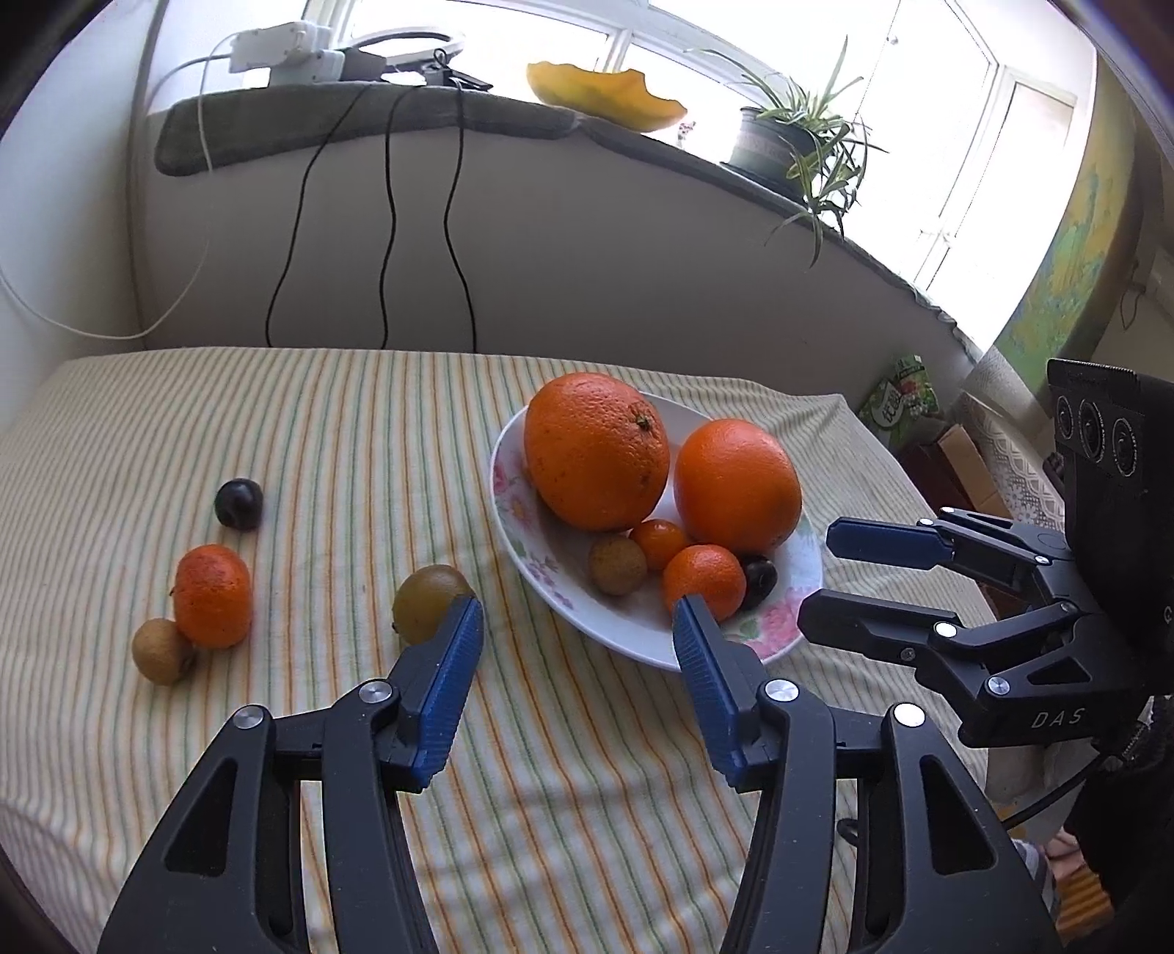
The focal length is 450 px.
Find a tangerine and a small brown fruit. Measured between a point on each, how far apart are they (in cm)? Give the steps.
Tangerine: pixel (596, 445), depth: about 17.2 cm
Small brown fruit: pixel (617, 564), depth: about 18.3 cm
Offset in the image plane: about 4.8 cm
Depth offset = 18.3 - 17.2 = 1.1 cm
Straight-line distance = sqrt(offset in the image plane^2 + depth offset^2) = sqrt(4.8^2 + 1.1^2) = 4.9 cm
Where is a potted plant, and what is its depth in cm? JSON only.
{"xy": [825, 160], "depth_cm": 34.1}
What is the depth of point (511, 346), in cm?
49.7
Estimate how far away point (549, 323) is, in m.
0.486
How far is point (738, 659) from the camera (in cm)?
8.7
